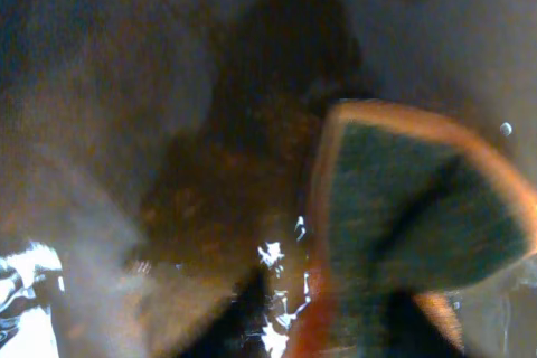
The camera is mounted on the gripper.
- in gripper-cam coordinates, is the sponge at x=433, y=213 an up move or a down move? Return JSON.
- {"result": "up"}
